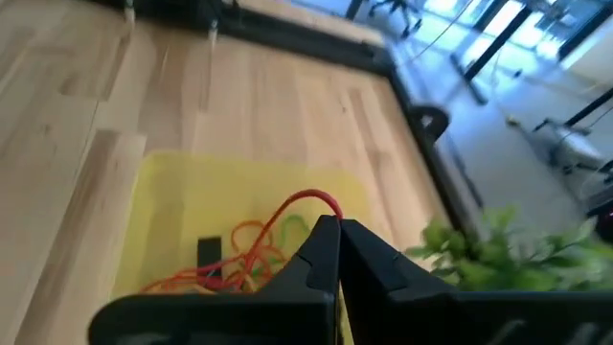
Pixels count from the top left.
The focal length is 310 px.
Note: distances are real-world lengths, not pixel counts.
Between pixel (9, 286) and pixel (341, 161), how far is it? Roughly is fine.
322 mm
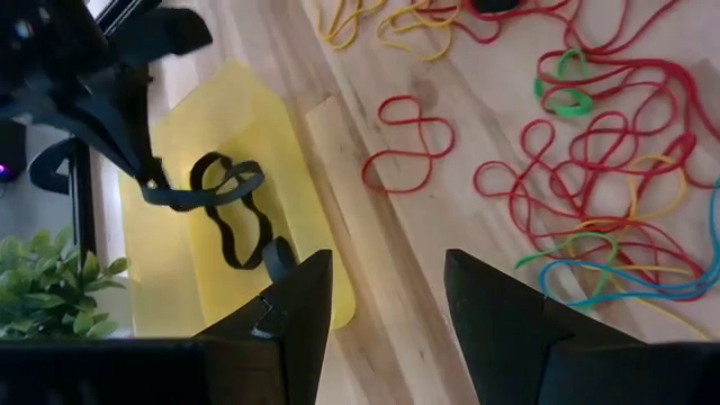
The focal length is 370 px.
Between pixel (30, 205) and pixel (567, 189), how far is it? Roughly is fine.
3597 mm
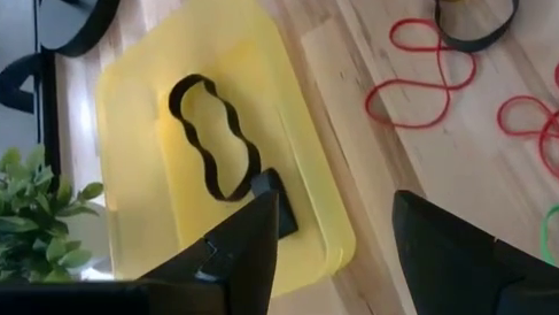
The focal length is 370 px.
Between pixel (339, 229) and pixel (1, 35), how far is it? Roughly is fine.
3687 mm
